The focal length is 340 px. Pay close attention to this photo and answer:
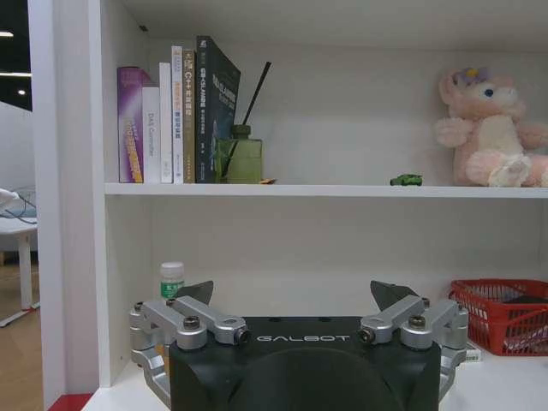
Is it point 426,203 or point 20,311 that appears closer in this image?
point 426,203

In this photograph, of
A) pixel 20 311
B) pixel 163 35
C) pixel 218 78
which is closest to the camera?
pixel 218 78

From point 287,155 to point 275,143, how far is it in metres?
0.04

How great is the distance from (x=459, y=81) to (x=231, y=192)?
0.58 m

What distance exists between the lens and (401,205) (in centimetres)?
81.7

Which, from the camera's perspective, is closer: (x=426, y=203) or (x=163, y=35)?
(x=163, y=35)

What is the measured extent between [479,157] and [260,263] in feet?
1.69

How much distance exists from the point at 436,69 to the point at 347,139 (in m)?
0.27

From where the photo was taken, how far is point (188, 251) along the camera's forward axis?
0.80 meters

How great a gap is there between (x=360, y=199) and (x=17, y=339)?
8.697 ft

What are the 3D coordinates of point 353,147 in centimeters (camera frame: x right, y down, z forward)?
(18.5, -14.6, 79.9)

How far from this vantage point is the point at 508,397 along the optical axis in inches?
21.62

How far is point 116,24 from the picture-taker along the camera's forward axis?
581 mm

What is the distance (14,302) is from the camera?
116.83 inches

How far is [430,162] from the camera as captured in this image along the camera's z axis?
812 millimetres

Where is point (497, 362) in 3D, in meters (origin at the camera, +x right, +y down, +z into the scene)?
(0.438, 0.303, 0.660)

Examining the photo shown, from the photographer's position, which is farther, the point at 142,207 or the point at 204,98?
the point at 142,207

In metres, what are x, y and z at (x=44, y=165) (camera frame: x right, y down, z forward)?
(-0.523, -0.099, 0.760)

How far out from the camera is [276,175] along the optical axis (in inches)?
30.10

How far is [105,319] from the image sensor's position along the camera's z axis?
0.55m

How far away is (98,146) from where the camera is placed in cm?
53.4

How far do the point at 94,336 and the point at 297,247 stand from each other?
53.1 cm

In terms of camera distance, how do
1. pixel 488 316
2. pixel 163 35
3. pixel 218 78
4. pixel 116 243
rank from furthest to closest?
pixel 163 35, pixel 488 316, pixel 218 78, pixel 116 243
